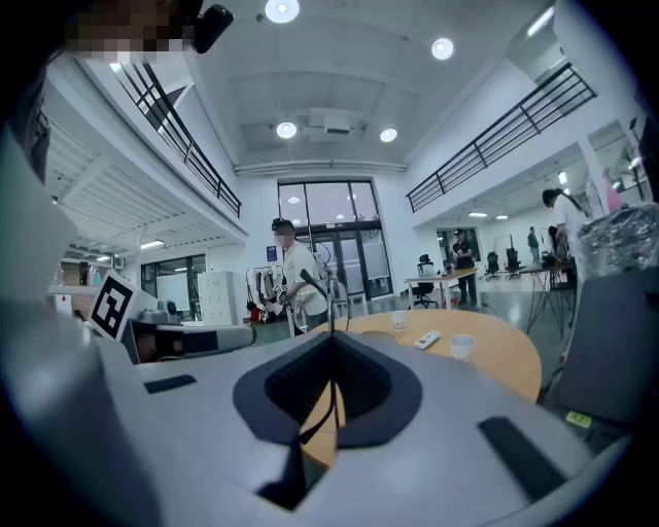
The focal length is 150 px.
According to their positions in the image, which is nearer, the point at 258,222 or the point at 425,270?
the point at 425,270

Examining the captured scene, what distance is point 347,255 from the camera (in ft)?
16.643

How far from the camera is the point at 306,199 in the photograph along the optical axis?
16.711 feet

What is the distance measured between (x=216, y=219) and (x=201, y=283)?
85.76 inches

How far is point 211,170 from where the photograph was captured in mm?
2707

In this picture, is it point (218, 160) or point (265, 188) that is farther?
point (265, 188)

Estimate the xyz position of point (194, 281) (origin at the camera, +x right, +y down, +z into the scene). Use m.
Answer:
(-4.641, 0.795, 4.206)

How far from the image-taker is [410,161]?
470.9 centimetres

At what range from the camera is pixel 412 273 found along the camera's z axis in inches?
192.45

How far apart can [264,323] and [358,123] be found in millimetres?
6404

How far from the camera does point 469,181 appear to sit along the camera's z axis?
2830 mm

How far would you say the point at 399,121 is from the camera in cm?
355.3

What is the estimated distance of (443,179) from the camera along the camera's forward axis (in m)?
3.589

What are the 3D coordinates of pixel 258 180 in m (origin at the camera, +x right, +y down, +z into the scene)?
(-2.456, -2.618, 4.657)

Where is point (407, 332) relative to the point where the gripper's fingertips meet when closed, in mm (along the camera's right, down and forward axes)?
(369, 306, 553)

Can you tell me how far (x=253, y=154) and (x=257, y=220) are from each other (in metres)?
2.322

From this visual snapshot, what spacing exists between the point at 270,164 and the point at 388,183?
4158mm

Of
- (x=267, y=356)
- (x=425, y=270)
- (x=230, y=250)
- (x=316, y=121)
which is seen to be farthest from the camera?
(x=230, y=250)

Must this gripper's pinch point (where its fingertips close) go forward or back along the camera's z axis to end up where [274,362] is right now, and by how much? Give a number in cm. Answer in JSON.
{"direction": "back", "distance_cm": 4.7}

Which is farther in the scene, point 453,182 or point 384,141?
point 384,141

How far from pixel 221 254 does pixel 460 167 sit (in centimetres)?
721.1

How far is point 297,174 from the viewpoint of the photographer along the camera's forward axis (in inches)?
188.66

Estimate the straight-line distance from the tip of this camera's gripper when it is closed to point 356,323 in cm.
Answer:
92.0

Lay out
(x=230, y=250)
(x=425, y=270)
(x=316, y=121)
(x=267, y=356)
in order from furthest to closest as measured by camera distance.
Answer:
(x=230, y=250) → (x=316, y=121) → (x=425, y=270) → (x=267, y=356)

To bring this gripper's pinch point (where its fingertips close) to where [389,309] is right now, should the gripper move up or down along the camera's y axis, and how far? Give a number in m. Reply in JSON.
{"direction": "down", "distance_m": 1.271}

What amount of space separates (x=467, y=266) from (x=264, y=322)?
499.3 cm

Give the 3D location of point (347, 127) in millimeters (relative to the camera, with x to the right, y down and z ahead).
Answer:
(418, -3457, 3374)
